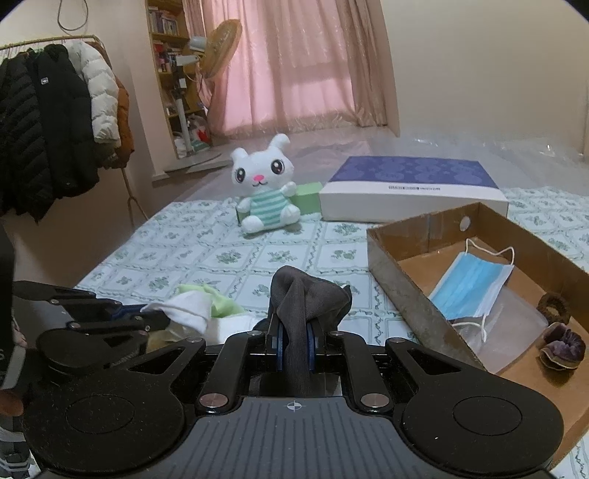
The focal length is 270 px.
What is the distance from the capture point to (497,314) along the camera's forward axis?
8.39 inches

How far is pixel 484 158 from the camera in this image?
76.3cm

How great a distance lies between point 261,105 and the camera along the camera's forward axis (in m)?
1.895

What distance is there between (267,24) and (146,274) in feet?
6.722

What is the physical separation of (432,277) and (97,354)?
36.7 centimetres

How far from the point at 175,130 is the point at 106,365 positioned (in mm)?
1972

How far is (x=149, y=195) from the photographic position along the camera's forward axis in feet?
5.271

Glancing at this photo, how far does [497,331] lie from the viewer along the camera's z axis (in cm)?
20.8

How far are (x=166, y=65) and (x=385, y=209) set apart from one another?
2.120m

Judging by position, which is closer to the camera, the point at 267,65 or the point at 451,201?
the point at 451,201

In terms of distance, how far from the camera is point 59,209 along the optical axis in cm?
96.5

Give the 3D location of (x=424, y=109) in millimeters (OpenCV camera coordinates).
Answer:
(606, -677, 1048)

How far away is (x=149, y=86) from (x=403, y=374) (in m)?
1.982

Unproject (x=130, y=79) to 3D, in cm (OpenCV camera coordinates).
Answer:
(-100.3, -107.5, 121.5)

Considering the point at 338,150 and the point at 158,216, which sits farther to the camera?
the point at 338,150

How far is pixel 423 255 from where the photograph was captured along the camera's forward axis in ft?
1.246

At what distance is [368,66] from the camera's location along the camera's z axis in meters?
1.499

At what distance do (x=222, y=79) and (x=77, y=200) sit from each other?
1439 mm

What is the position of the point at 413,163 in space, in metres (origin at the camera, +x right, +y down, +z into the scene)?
(0.284, -0.218, 0.587)

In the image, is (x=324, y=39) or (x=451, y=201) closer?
(x=451, y=201)

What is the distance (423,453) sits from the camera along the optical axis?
0.038 metres

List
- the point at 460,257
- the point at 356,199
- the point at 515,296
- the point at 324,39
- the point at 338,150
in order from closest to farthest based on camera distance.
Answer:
the point at 515,296
the point at 460,257
the point at 356,199
the point at 338,150
the point at 324,39

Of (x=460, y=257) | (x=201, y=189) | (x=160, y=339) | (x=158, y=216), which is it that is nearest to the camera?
(x=160, y=339)
